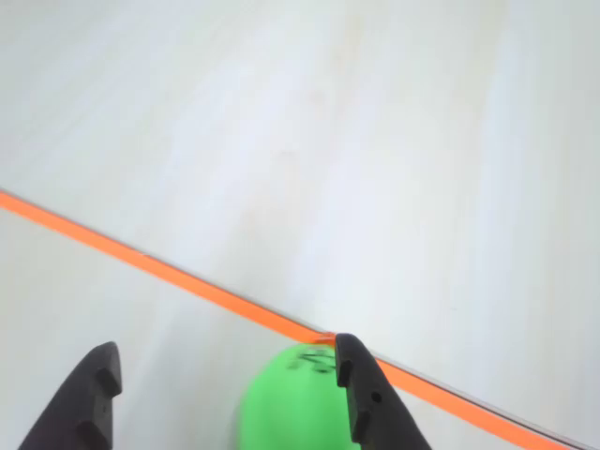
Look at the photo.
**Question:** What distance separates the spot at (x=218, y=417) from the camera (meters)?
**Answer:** 0.151 meters

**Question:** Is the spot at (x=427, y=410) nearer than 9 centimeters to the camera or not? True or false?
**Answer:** False

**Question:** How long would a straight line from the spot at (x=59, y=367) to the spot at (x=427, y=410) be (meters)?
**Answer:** 0.181 meters

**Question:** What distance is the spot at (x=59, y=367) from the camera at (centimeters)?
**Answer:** 16.4 centimeters

